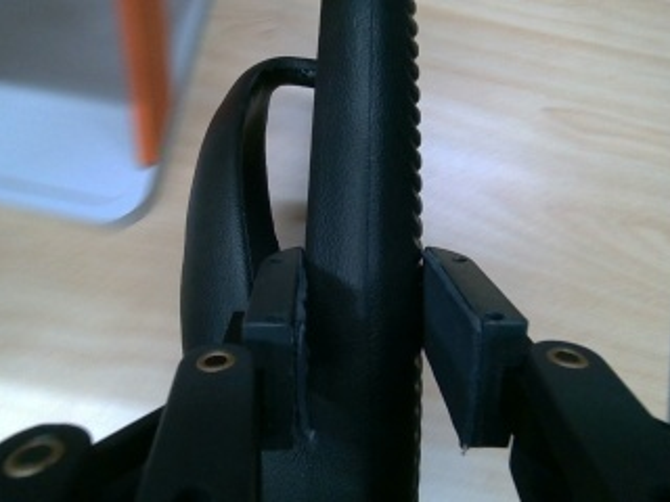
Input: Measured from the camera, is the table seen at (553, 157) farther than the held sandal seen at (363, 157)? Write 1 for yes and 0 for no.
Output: 1
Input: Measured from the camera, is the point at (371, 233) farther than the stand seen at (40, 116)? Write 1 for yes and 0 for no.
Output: 0
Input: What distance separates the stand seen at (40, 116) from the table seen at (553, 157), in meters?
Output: 0.264 meters
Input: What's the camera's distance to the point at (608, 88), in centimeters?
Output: 24.9 centimeters
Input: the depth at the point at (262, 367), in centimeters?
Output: 7.5 centimeters
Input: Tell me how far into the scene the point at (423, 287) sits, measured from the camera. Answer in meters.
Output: 0.104 meters
